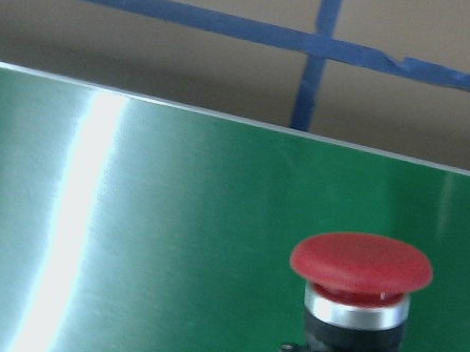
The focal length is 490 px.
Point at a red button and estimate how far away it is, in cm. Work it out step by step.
Pixel: (360, 270)
Endpoints: (293, 251), (431, 277)
Apparent size = √((431 − 293)² + (277 − 251)²) = 140 px
Actual size ≈ 4.2 cm
Distance from the camera = focal length × actual size ÷ apparent size = 490 × 4.2 ÷ 140 = 14.7 cm
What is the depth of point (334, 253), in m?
0.146
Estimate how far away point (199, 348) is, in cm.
20.3
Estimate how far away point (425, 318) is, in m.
0.195
